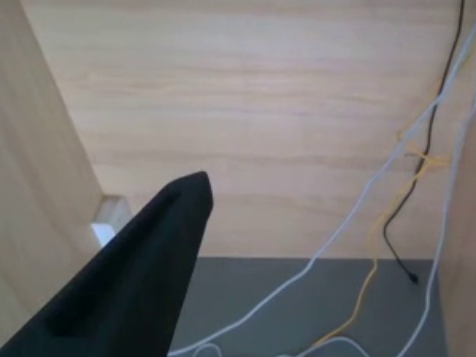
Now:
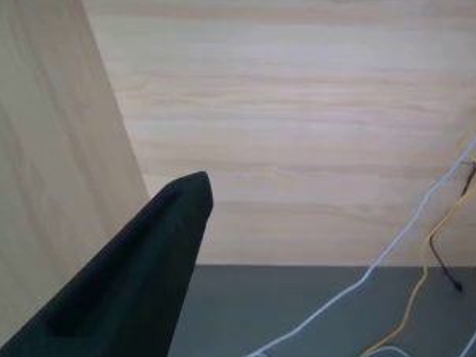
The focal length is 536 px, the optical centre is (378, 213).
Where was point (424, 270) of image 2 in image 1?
[374, 262]
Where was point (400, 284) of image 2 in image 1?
[348, 275]
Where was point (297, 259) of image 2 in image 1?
[253, 251]
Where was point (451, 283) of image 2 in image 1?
[406, 275]
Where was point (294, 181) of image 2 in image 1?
[243, 172]
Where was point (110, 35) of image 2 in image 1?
[47, 25]
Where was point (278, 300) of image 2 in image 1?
[232, 291]
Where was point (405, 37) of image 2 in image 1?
[340, 27]
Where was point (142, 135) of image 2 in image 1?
[88, 126]
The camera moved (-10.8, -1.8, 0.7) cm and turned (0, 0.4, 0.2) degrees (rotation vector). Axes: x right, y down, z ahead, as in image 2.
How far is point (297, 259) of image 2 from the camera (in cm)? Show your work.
Match in image 1: (253, 251)
Lens distortion: small
With the camera's turn undone = (253, 251) rotated by (0, -0.4, -0.2) degrees = (249, 252)
Disparity in x = 249 - 297 = -48 px
Pixels from centre = 249 - 378 = -129 px
Depth = (focal length · move right - pixels from centre · move ahead) / disparity = (536 · (-10.8) - (-129) · 0.7) / (-48) = (-5788.8 - (-90.3)) / (-48) = -5698.5 / (-48) = 118.7 cm
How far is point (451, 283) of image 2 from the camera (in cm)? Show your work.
Match in image 1: (406, 275)
Lens distortion: small
With the camera's turn undone = (406, 275) rotated by (0, -0.4, -0.2) degrees = (402, 275)
Disparity in x = 402 - 451 = -49 px
Pixels from centre = 402 - 378 = 24 px
Depth = (focal length · move right - pixels from centre · move ahead) / disparity = (536 · (-10.8) - 24 · 0.7) / (-49) = (-5788.8 - 16.8) / (-49) = -5805.6 / (-49) = 118.5 cm
